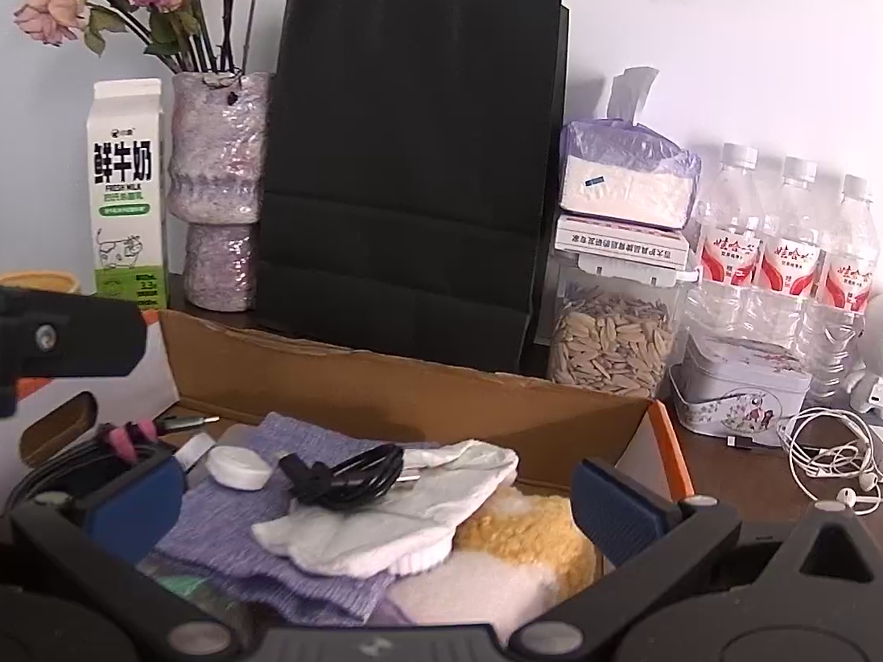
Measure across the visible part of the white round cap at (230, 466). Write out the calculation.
Real span ≈ 3.0 cm
Edge pixels: (205, 461), (271, 475)
Span in pixels = √((271 − 205)² + (475 − 461)²) = 67 px
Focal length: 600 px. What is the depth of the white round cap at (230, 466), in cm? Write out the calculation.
Distance from the camera = focal length × real span / span in pixels = 600 × 3.0 / 67 = 26.9 cm
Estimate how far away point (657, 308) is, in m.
0.427
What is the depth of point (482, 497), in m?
0.231
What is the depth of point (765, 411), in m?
0.397
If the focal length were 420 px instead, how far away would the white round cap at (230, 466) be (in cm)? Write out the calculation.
Distance from the camera = focal length × real span / span in pixels = 420 × 3.0 / 67 = 18.8 cm
